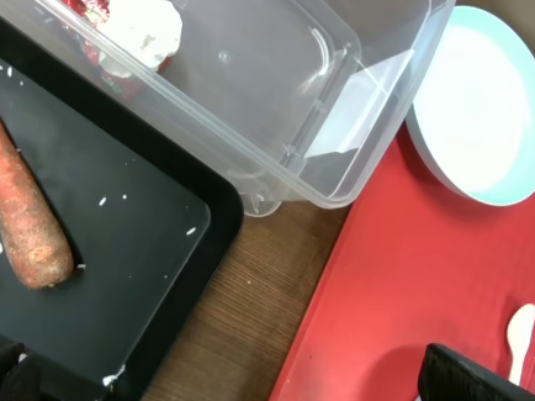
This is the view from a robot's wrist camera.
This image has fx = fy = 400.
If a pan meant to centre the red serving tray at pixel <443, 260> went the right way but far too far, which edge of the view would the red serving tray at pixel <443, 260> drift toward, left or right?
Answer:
Left.
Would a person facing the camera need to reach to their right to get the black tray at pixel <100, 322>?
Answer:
Yes.
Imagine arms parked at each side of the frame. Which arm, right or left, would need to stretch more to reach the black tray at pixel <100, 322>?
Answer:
Right.
